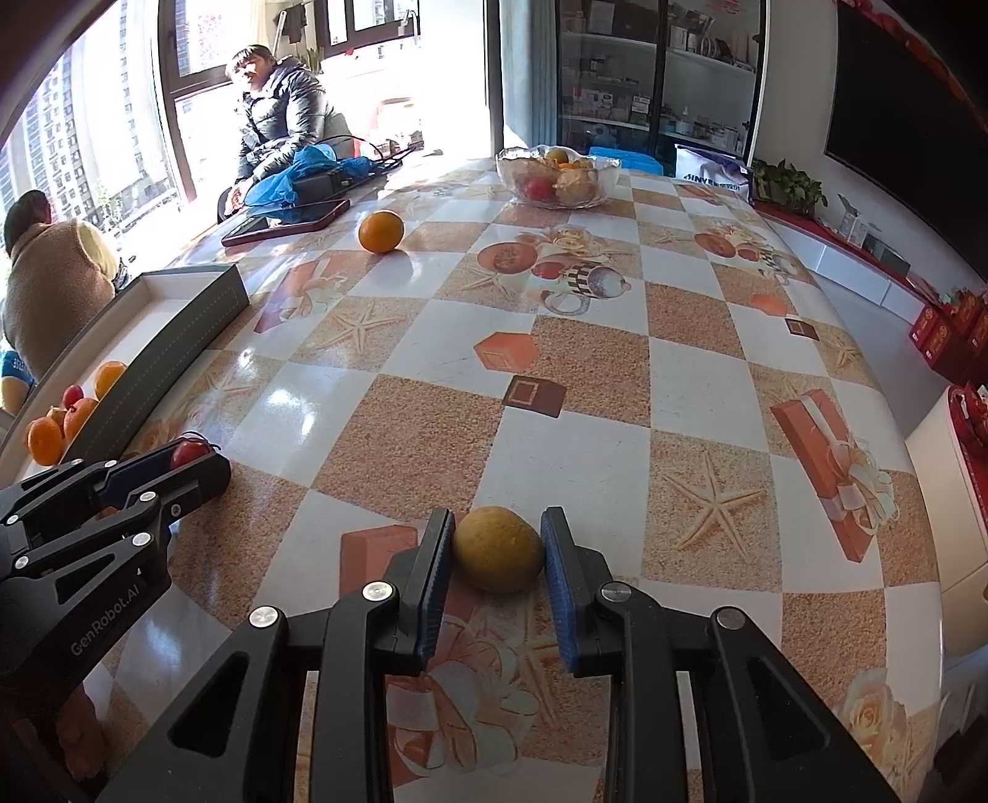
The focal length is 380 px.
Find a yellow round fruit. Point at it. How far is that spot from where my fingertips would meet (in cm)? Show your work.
Where the fingertips would meet: at (501, 526), depth ≈ 12.9 cm
Yellow round fruit: at (499, 549), depth ≈ 10.3 cm
Forward = object depth − fingertip depth = 10.3 − 12.9 = -2.6 cm
Right of the fingertips ≈ -0.1 cm
Down from the fingertips ≈ -0.1 cm
Distance = √(forward² + right² + down²) = √((-2.6)² + (-0.1)² + (-0.1)²) = 2.6 cm
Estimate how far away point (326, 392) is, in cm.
17.0
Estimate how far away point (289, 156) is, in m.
0.93
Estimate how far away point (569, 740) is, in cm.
8.1
